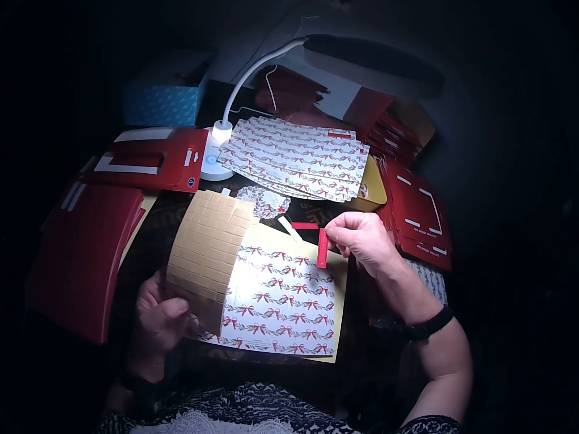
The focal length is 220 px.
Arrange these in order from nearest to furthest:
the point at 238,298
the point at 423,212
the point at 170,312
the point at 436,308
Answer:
the point at 170,312
the point at 436,308
the point at 238,298
the point at 423,212

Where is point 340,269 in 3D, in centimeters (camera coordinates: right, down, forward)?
(9.8, 10.1, 41.6)

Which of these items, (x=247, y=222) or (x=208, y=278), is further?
(x=247, y=222)

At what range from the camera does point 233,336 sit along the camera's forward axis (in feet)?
0.923

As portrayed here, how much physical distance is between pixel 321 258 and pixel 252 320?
141mm

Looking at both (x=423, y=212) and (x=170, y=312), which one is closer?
(x=170, y=312)

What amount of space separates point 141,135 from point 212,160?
0.652 feet

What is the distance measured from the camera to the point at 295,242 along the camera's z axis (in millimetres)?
412

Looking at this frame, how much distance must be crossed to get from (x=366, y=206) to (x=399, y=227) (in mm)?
90

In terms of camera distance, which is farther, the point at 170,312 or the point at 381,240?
the point at 381,240

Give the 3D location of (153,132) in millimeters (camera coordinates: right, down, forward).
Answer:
(-318, -199, 422)

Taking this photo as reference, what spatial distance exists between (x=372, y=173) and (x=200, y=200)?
0.488 m

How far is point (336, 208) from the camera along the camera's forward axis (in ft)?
1.640

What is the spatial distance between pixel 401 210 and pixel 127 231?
0.555 m

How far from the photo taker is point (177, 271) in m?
0.205

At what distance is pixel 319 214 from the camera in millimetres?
476

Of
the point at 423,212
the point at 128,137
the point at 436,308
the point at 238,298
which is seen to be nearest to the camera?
the point at 436,308

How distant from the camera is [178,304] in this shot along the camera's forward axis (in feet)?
0.660

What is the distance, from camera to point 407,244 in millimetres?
446

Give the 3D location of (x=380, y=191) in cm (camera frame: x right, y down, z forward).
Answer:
(22.9, -6.4, 53.0)

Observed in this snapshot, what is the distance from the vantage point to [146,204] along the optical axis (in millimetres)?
342

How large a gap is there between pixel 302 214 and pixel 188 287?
300mm

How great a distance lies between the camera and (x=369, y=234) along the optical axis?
285 millimetres
